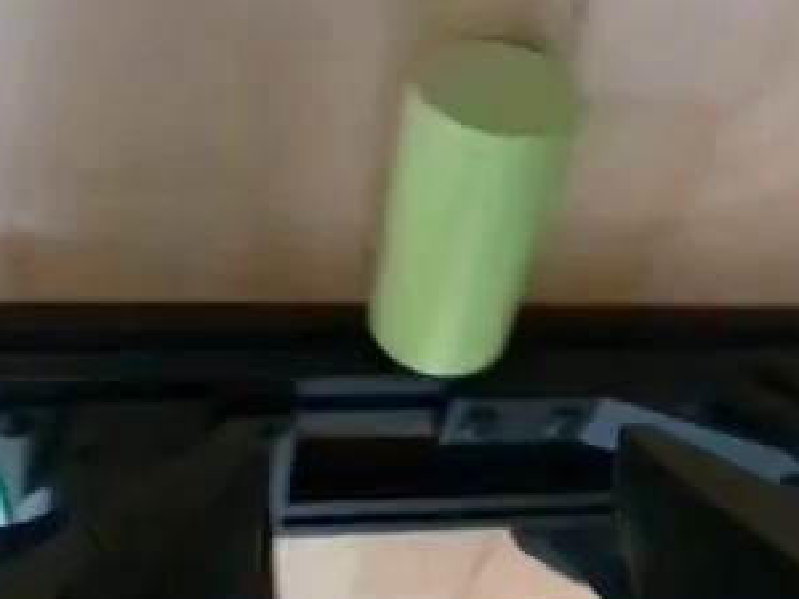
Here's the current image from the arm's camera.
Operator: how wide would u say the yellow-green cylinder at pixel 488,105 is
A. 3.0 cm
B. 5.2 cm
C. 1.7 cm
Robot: A. 3.0 cm
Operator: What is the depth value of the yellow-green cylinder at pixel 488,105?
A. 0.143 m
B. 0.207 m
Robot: A. 0.143 m
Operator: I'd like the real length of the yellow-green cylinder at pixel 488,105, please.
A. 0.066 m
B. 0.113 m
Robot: A. 0.066 m
